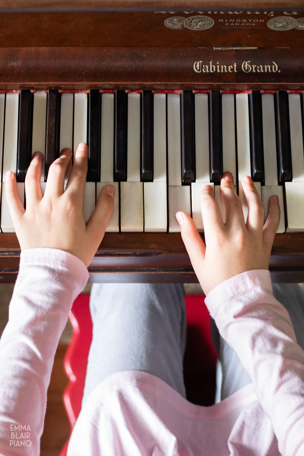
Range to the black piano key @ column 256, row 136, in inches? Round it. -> 24 in
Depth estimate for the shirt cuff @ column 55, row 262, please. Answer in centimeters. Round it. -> 58 cm
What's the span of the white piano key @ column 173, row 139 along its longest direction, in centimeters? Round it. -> 13 cm
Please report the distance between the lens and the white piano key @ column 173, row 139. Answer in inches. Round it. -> 24 in
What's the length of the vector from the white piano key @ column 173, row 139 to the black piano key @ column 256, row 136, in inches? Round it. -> 3 in
